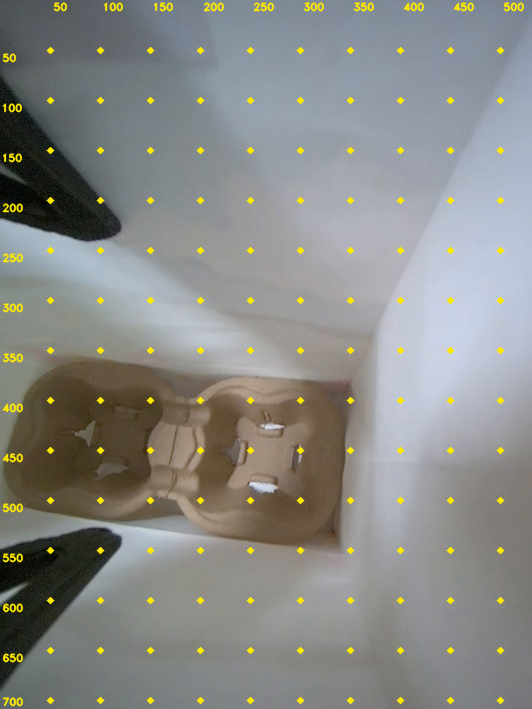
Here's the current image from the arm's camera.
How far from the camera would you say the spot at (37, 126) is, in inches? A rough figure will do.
3 inches

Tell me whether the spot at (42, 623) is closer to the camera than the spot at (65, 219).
Yes

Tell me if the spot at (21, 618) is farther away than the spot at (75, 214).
No

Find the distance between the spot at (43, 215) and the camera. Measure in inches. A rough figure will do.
3 inches

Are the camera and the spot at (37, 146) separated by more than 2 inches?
Yes

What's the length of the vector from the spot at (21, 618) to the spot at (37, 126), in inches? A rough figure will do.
4 inches

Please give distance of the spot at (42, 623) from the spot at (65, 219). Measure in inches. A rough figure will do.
4 inches

